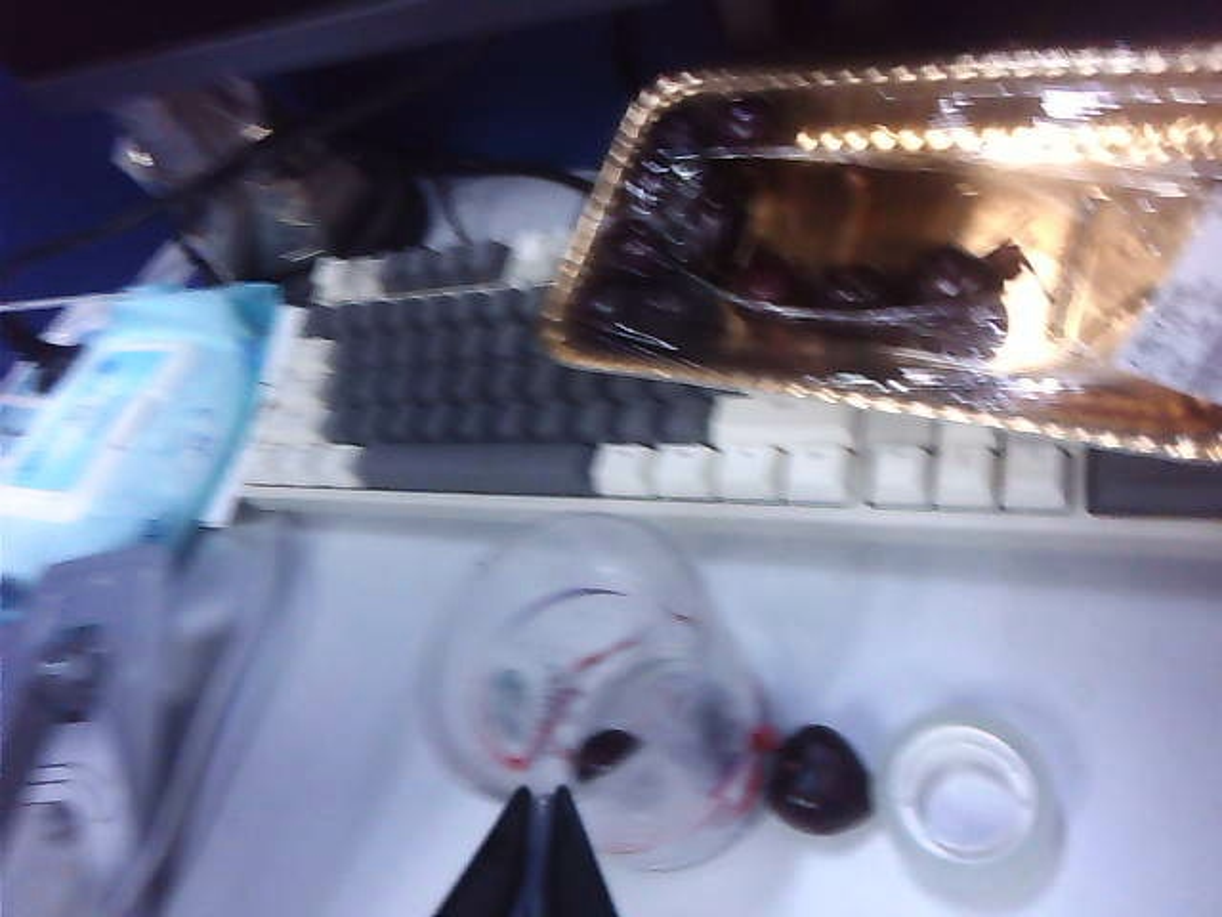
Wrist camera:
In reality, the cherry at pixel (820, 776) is 2.8 centimeters wide.
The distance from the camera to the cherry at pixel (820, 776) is 24.8 centimeters.
